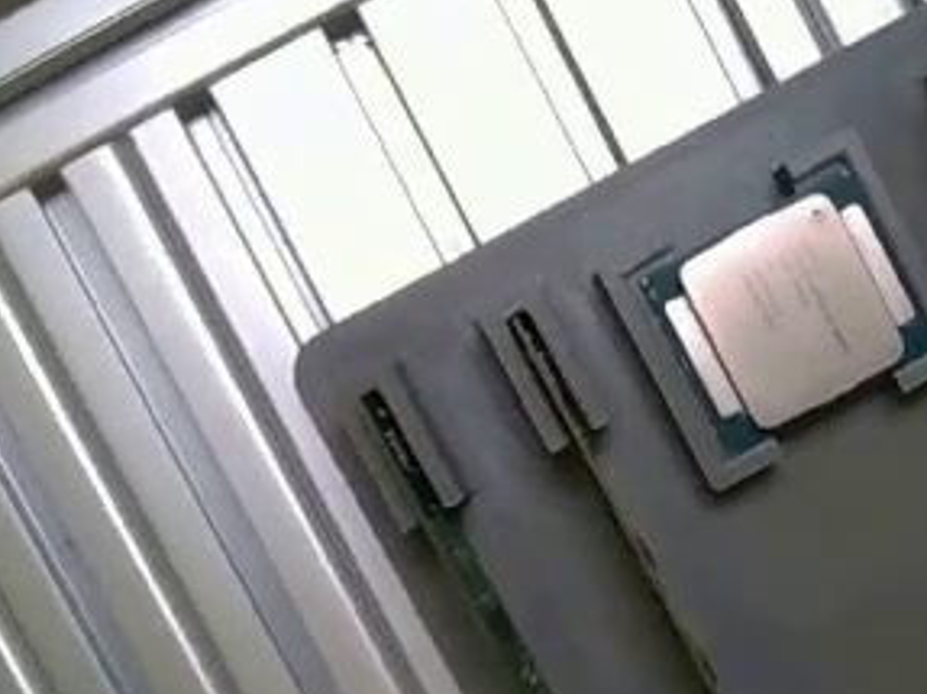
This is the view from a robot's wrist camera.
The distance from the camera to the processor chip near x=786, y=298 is 11.0 inches.
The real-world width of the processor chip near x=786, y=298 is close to 1.7 inches.
